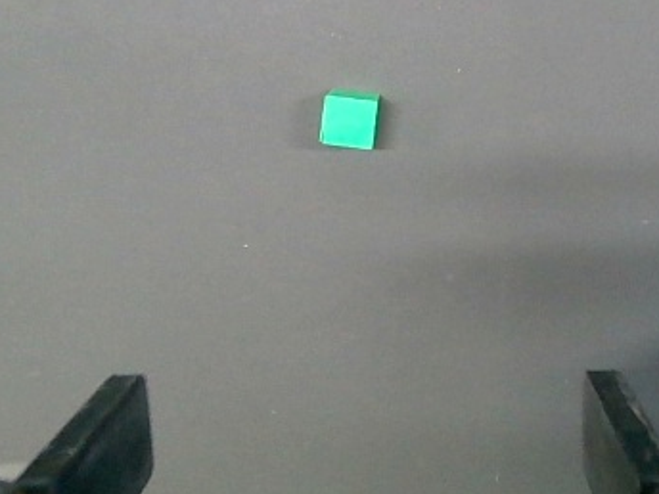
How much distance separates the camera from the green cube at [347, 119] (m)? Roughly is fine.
About 0.52 m.
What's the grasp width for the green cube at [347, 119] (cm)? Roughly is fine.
Around 4 cm across.
